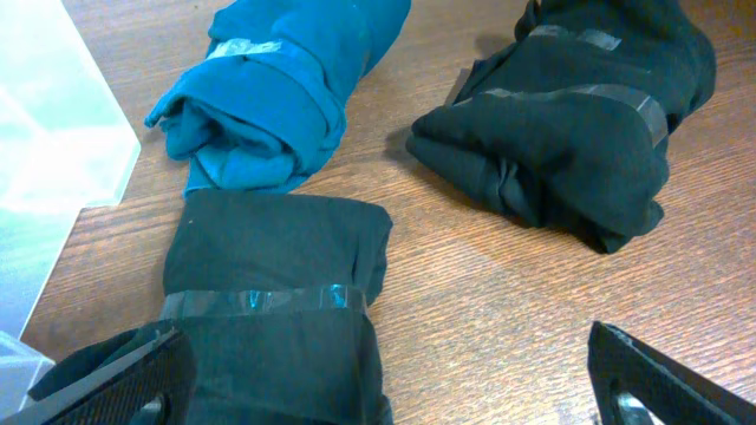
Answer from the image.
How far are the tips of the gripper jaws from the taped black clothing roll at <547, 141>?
6.5 inches

